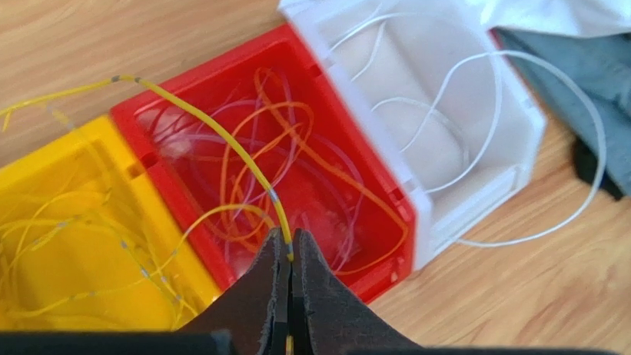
the yellow bin near [84, 131] distance from viewpoint:
10 inches
distance between the white bin near [476, 200] and the red bin near [378, 247]:
3 inches
the spot at [359, 59] → the yellow bin near [84, 131] length:
9 inches
distance from camera to the white bin near [476, 200]:
14 inches
camera depth of the red bin near [378, 247]:
13 inches
